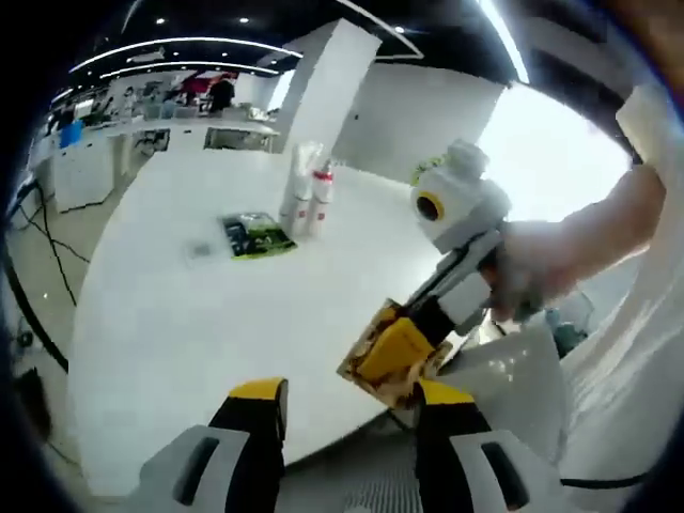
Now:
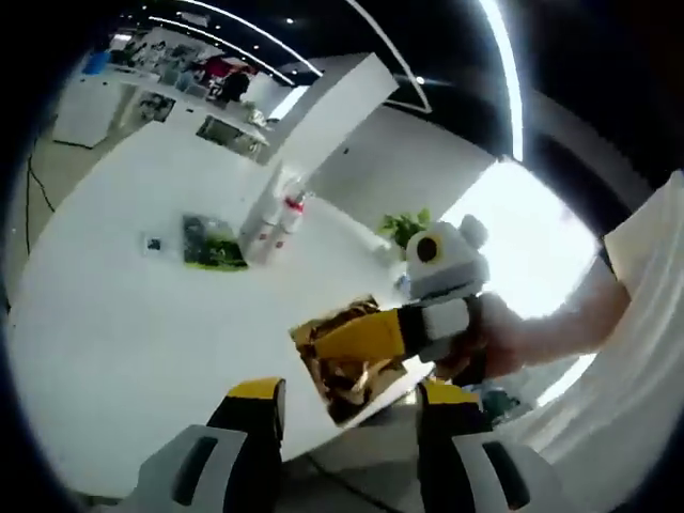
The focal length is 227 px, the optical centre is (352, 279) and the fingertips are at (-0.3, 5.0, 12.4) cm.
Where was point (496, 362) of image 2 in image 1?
[552, 284]
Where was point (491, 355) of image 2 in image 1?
[542, 281]
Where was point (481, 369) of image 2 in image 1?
[536, 299]
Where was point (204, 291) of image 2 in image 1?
[259, 278]
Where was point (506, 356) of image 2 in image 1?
[560, 276]
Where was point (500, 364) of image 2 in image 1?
[558, 285]
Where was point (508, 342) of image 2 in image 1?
[557, 263]
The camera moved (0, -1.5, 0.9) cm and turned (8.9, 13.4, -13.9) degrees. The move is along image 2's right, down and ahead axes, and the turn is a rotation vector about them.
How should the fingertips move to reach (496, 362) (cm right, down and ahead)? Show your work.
Same point in image 1: (552, 284)
Lens distortion: too large to triangulate
Depth ≈ 17.2 cm
Right of the camera ≈ 13.6 cm
Down from the camera ≈ 7.9 cm
From the fingertips = (right, down, depth) - fingertips = (13.6, 7.9, 17.2) - (-0.3, 5.0, 12.4) = (13.9, 2.9, 4.8) cm
Between the fingers? no
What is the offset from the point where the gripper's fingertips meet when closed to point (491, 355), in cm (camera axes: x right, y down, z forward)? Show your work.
Same point in image 1: (542, 281)
Lens distortion: too large to triangulate
Depth ≈ 17.5 cm
Right of the camera ≈ 13.0 cm
Down from the camera ≈ 7.1 cm
From the fingertips = (right, down, depth) - fingertips = (13.0, 7.1, 17.5) - (-0.3, 5.0, 12.4) = (13.3, 2.1, 5.1) cm
Between the fingers? no
